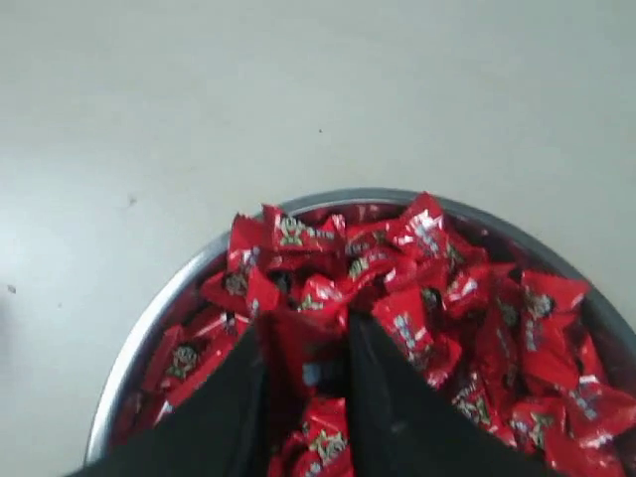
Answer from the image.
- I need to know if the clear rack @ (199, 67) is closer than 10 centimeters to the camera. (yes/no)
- This photo doesn't show any clear rack.
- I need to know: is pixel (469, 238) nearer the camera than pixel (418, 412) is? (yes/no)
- No.
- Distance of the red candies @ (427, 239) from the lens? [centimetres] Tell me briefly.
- 23 centimeters, roughly.
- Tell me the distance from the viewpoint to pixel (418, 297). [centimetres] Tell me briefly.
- Close to 22 centimeters.
